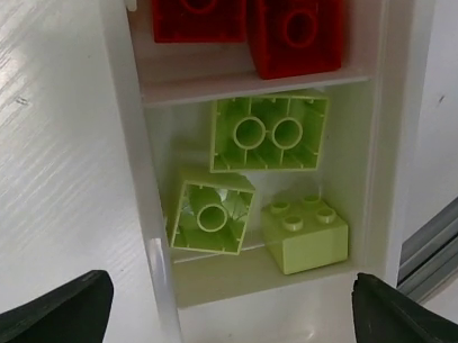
[request] How much more forward travel do the fingers need to be level with the smaller green brick located at [305, 234]?
[reply] 0.04 meters
[request] The sorted green brick located at [270, 133]: how far in front of the fingers, along the direction the hand points?
[reply] 0.06 meters
[request] Give the horizontal offset in the image from the fingertips to the smaller green brick located at [305, 234].
[reply] right: 0.03 meters
